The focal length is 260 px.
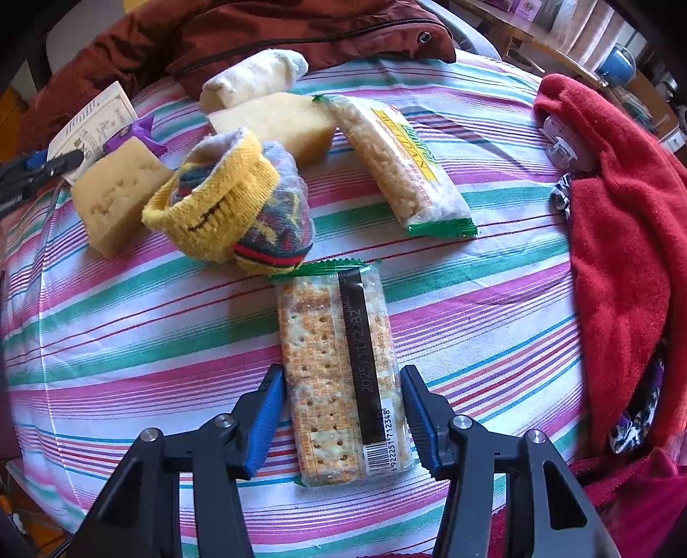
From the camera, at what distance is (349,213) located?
5.56 inches

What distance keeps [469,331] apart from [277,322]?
0.10m

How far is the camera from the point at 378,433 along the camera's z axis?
9.9 cm

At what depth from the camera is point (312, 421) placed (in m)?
0.10

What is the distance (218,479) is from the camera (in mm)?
49

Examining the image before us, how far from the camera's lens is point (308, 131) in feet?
0.41

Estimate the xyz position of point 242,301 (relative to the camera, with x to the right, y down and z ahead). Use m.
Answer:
(-0.050, 0.004, 0.128)

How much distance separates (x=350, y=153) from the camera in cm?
15.2

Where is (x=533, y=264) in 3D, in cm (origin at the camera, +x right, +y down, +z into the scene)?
(12.2, -1.9, 13.5)

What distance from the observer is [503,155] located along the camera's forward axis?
157mm

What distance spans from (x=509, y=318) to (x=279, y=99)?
190 millimetres

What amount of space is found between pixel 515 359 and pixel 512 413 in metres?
0.03

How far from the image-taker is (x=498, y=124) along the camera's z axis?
166 mm

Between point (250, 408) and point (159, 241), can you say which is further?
point (159, 241)

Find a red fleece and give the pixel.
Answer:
(618, 241)

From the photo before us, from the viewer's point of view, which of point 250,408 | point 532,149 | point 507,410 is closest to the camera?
point 250,408

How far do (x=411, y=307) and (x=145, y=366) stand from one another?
6.31 inches

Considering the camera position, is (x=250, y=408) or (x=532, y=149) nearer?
(x=250, y=408)
